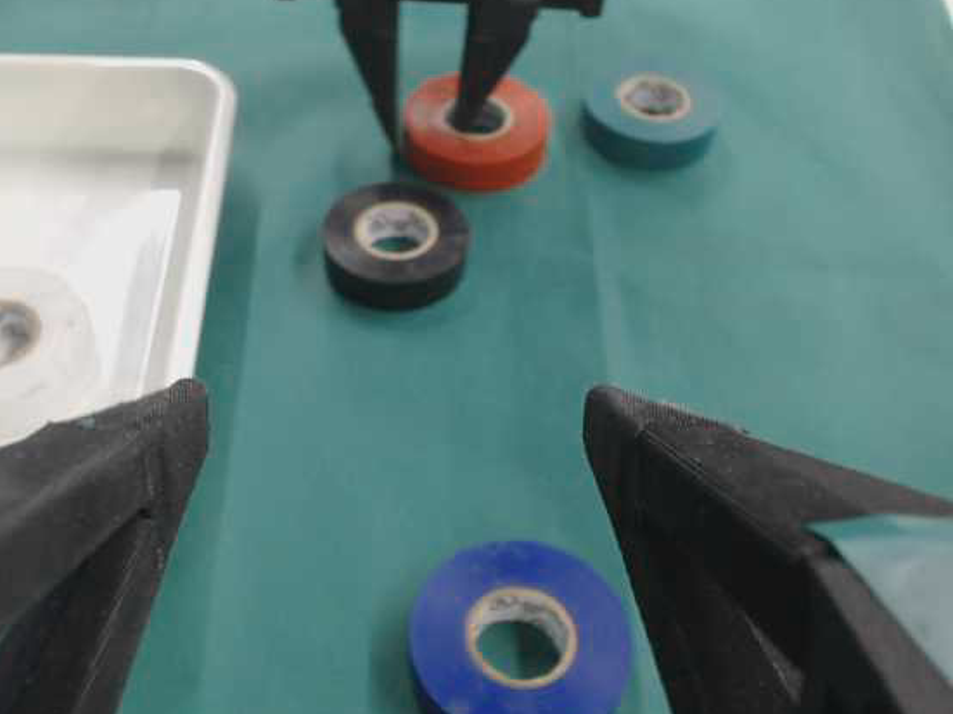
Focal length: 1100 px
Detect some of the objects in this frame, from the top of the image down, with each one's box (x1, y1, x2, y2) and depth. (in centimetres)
- blue tape roll: [585, 67, 720, 169]; 55.8 cm
- black tape roll: [323, 183, 470, 309]; 50.9 cm

